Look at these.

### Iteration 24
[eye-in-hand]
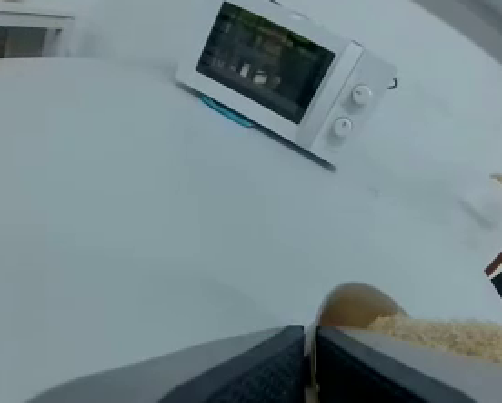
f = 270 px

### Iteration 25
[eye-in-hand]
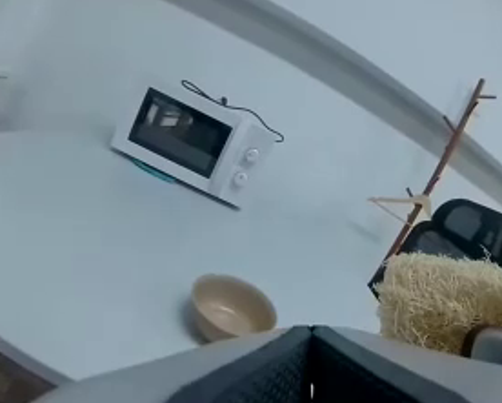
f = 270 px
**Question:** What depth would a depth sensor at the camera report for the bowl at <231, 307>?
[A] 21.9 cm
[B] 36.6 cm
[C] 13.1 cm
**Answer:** B

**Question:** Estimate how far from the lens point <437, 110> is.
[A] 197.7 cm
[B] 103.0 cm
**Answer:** B

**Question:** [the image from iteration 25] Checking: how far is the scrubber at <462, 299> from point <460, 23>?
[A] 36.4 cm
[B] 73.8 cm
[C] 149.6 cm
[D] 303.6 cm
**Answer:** C

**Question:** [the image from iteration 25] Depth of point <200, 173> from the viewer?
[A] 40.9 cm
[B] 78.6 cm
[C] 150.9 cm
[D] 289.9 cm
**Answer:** B

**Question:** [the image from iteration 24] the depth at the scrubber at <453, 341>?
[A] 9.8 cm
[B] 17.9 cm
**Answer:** A

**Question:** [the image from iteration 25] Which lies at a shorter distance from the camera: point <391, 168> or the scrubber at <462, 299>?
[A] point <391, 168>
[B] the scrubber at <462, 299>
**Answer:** B

